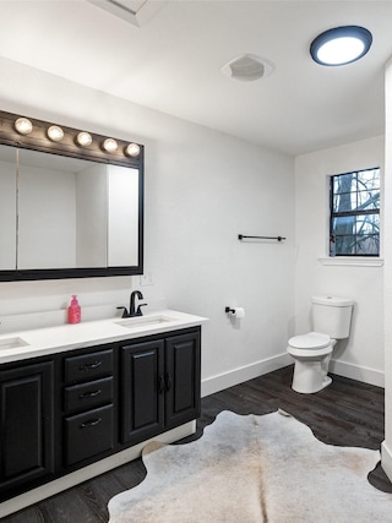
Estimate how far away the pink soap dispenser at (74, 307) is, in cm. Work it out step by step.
Opposite edges: (74, 294), (74, 324)
Physical span ~ 19.3 cm
Span in pixels = 324 - 294 = 30 px
Focal length ~ 350 px
Depth = focal length * physical span / span in pixels = 350 * 19.3 / 30 = 225.2 cm
